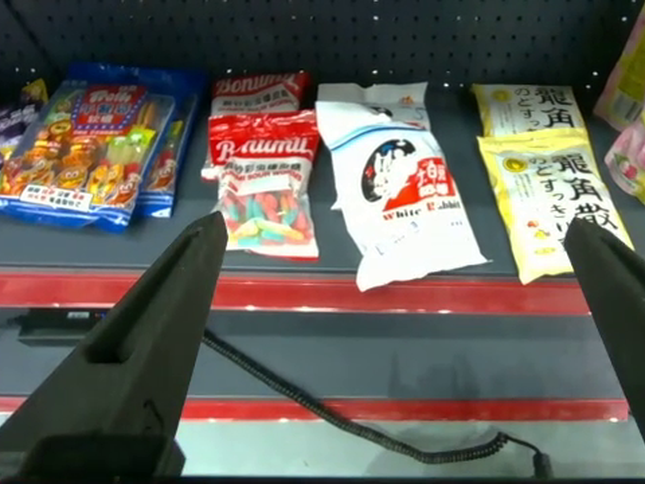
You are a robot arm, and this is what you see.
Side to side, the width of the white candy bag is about 4.6 inches.
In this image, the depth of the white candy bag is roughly 17.7 inches.
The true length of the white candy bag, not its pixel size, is 7.0 inches.
